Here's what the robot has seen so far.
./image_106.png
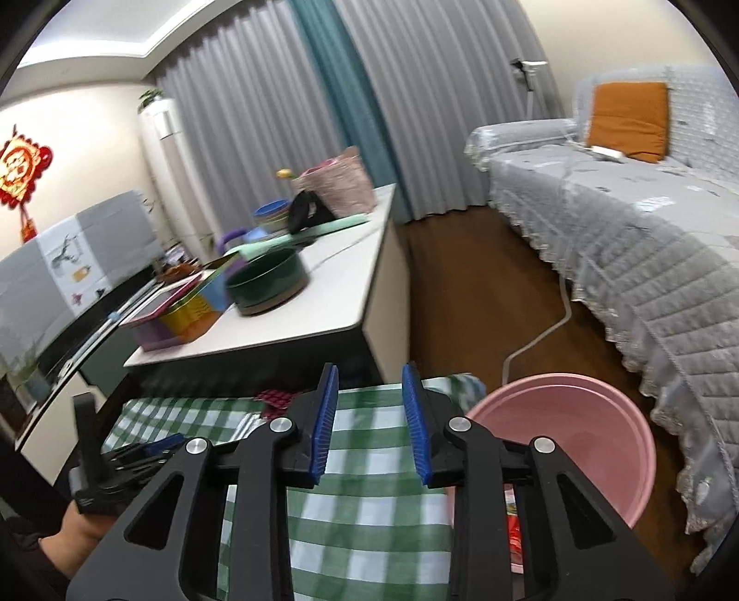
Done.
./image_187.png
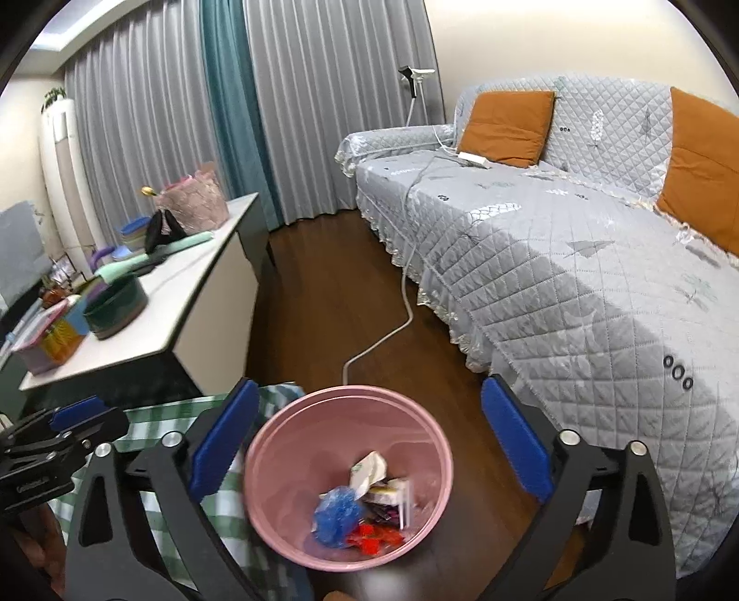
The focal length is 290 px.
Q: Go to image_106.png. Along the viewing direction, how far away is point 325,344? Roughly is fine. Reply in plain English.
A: I'd say 33 cm.
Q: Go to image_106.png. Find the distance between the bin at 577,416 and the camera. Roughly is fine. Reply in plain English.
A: The bin at 577,416 sits about 29 cm away.
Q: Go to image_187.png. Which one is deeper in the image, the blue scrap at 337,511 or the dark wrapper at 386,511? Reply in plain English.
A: I'd go with the dark wrapper.
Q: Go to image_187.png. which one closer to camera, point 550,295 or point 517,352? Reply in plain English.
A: Point 550,295 is nearer the lens.
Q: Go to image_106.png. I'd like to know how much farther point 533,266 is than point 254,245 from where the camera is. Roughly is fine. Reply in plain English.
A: It's 26 cm deeper.
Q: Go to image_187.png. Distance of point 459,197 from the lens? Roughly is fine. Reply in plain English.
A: The camera is 60 cm from point 459,197.
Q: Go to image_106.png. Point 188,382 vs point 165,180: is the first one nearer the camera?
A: Yep.
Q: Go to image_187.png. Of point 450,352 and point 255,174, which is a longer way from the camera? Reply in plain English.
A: Point 255,174 sits farther back.
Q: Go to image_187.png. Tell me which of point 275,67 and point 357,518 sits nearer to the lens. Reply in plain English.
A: Point 357,518 sits closer.
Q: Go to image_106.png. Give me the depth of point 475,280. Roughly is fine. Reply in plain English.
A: I'd estimate 113 cm.
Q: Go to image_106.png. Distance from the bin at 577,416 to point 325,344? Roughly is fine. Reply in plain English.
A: ~36 cm
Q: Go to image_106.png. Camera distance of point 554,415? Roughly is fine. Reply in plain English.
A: It's about 32 cm away.
